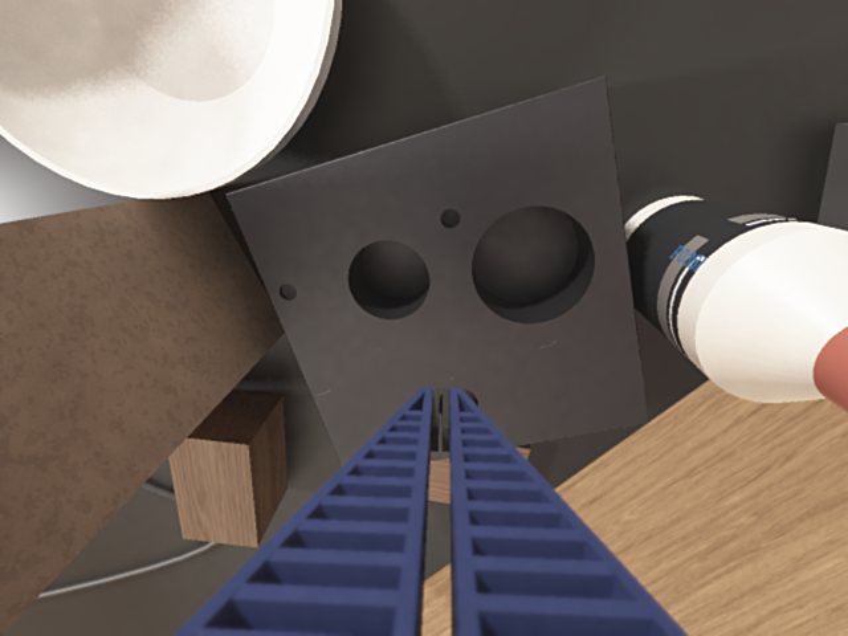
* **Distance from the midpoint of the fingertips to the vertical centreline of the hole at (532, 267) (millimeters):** 48 millimetres
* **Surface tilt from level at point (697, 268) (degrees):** 89 deg
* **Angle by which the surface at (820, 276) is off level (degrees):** 54 deg
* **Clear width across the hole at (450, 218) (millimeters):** 8 millimetres
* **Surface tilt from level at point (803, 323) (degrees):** 54 deg
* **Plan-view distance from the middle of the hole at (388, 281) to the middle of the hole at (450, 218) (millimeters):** 39 millimetres
